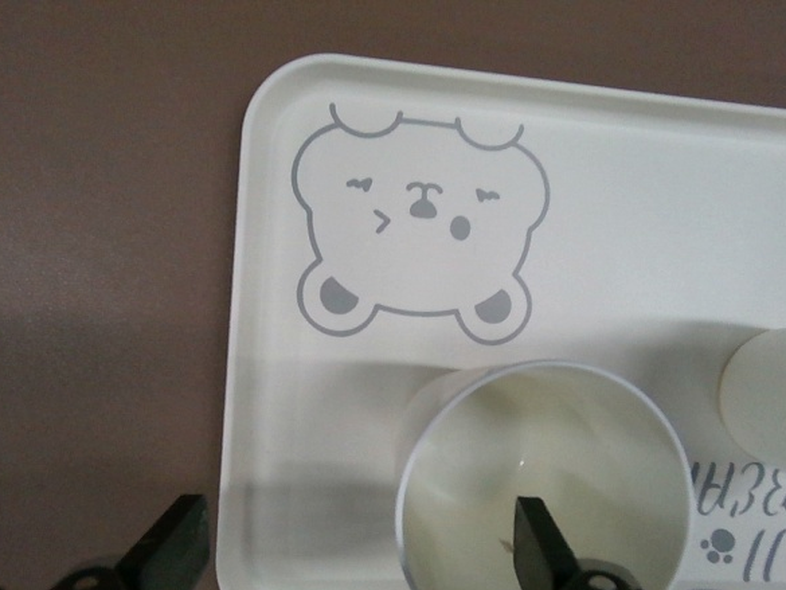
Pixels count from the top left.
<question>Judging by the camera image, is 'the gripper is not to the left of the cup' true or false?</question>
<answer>False</answer>
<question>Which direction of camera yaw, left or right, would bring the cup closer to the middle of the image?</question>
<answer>Right</answer>
